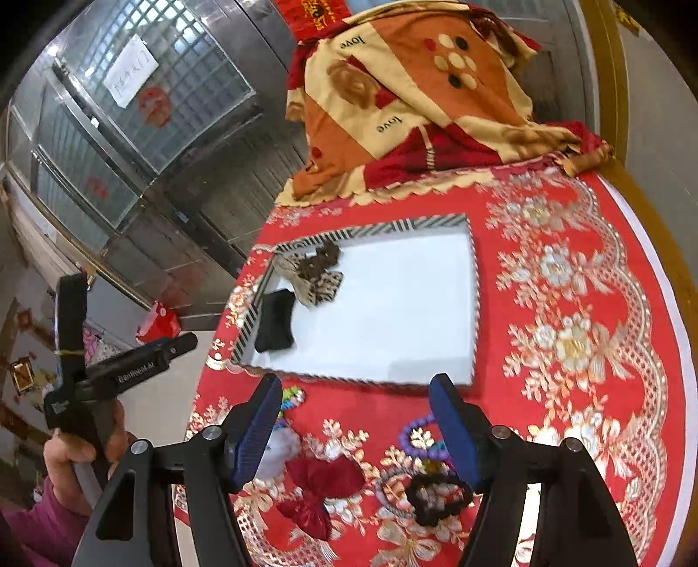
### Camera distance of the spot at pixel x=265, y=518? (Unit: m) Answer in a sentence.
That's 0.254 m.

### How far is the spot at pixel x=443, y=104 from me, looking through this camera? (Unit: m) Answer in a sentence.
That's 0.392 m.

### Tell me the distance from the camera to the spot at pixel x=445, y=299. (Unit: m) Answer in a sentence.
I'd estimate 0.312 m.

### Is the spot at pixel x=270, y=341 more distant from the camera than 0.6 m?
No

### Estimate the camera's range to the spot at pixel x=183, y=342. (Unit: m) Answer in a sentence.
I'd estimate 0.225 m.

### between the spot at pixel x=279, y=452 and the spot at pixel x=438, y=238 which is further from camera
Answer in a sentence.
My answer is the spot at pixel x=438, y=238.

